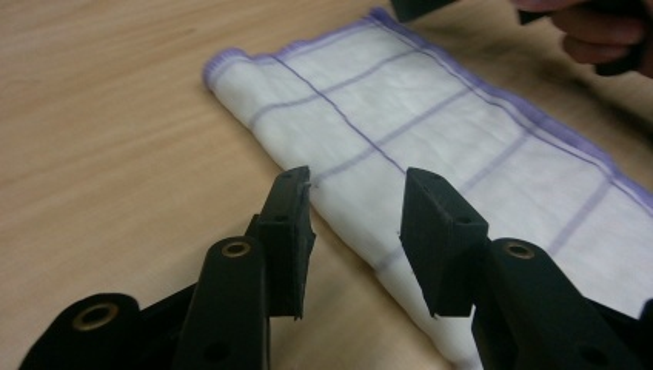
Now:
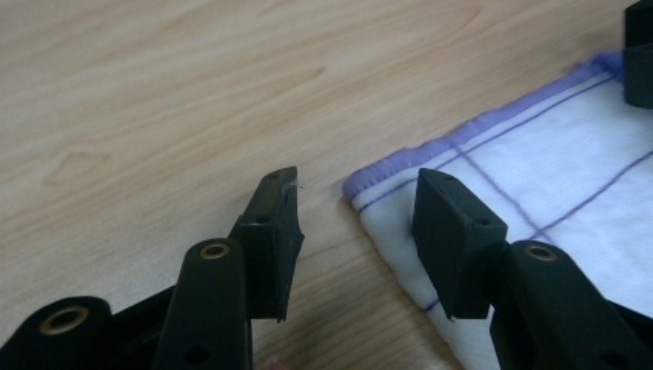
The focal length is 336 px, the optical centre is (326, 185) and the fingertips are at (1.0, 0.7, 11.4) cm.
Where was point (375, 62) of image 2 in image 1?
[231, 24]
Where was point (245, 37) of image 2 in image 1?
[139, 13]
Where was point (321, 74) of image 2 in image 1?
[192, 32]
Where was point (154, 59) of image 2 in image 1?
[70, 27]
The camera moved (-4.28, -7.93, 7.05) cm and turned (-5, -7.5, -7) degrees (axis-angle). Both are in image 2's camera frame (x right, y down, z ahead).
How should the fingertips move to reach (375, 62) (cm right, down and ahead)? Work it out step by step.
Match in image 1: (231, 24)
Lens distortion: small
Corrected for the turn = (231, 24) rotated by (5, 7.5, 7) degrees = (296, -17)
Parallax in x = 296 - 375 = -79 px
Pixels from centre = 296 - 326 = -30 px
Depth = (focal length * move right - pixels from centre * move ahead) / parallax = (336 * (-4.28) - (-30) * 7.05) / (-79) = (-1438.08 - (-211.5)) / (-79) = -1226.58 / (-79) = 15.5 cm
Right of the camera = (x - centre x) * depth / focal length = (375 - 326) * 15.5 / 336 = 2.3 cm
Down from the camera = (y - centre y) * depth / focal length = (62 - 185) * 15.5 / 336 = -5.7 cm
From the fingertips = (right, down, depth) - fingertips = (2.3, -5.7, 15.5) - (1.0, 0.7, 11.4) = (1.3, -6.4, 4.1) cm
Between the fingers? no
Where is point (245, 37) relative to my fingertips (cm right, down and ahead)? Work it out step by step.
Match in image 1: (139, 13)
Lens distortion: small
Corrected for the turn = (139, 13) rotated by (5, 7.5, 7) degrees = (208, -33)
Parallax in y = -33 - 37 = -70 px
Pixels from centre = -33 - 185 = -218 px
Depth = (focal length * move down - pixels from centre * move ahead) / parallax = (336 * (-7.93) - (-218) * 7.05) / (-70) = (-2664.48 - (-1536.9)) / (-70) = -1127.58 / (-70) = 16.1 cm
Right of the camera = (x - centre x) * depth / focal length = (245 - 326) * 16.1 / 336 = -3.9 cm
Down from the camera = (y - centre y) * depth / focal length = (37 - 185) * 16.1 / 336 = -7.1 cm
From the fingertips = (right, down, depth) - fingertips = (-3.9, -7.1, 16.1) - (1.0, 0.7, 11.4) = (-4.9, -7.8, 4.7) cm
Between the fingers? no
